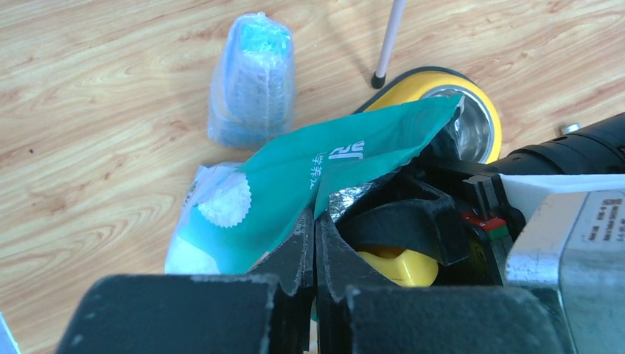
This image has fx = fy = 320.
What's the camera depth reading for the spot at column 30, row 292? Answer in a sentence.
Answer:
The spot at column 30, row 292 sits 15.6 in from the camera.
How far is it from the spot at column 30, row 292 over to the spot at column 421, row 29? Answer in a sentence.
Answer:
The real-world distance between the spot at column 30, row 292 and the spot at column 421, row 29 is approximately 25.7 in.
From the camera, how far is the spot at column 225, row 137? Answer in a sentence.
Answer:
From the viewpoint of this photo, the spot at column 225, row 137 is 15.7 in away.
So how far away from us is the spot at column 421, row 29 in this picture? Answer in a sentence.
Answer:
Seen from the camera, the spot at column 421, row 29 lies at a depth of 19.5 in.
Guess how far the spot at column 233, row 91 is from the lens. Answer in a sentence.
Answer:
The photo places the spot at column 233, row 91 at a depth of 11.2 in.
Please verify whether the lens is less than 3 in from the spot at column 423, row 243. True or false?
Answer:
False.
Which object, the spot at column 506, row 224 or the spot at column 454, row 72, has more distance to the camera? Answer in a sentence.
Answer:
Of the two, the spot at column 506, row 224 and the spot at column 454, row 72, the farther is the spot at column 454, row 72.
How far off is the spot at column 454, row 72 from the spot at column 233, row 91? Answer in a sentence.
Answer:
A straight line from the spot at column 233, row 91 to the spot at column 454, row 72 would be 14.6 in long.
